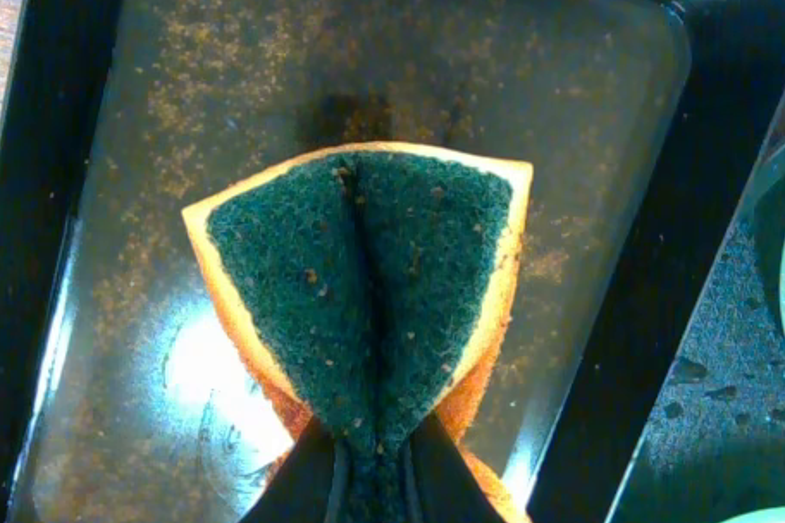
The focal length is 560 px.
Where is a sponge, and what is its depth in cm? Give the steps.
Position in the image: (358, 243)
Opposite edges: (262, 384), (517, 263)
Size in pixels = √((517 - 262)² + (384 - 263)²) = 282 px
True size ≈ 4.3 cm
Distance from the camera = focal length · true size / size in pixels = 560 · 4.3 / 282 = 8.5 cm
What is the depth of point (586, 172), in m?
0.18
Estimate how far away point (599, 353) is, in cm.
18.5
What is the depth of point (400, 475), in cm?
7.3
